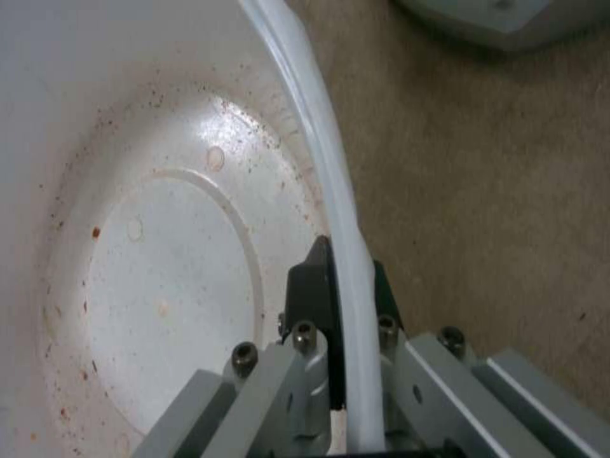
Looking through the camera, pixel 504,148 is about 0.593 metres away.
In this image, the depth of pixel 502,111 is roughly 0.591 metres.
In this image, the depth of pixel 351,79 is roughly 0.716 metres.
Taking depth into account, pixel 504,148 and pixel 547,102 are 0.088 metres apart.
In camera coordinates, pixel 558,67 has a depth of 0.549 metres.
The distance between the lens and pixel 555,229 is 0.567 metres.
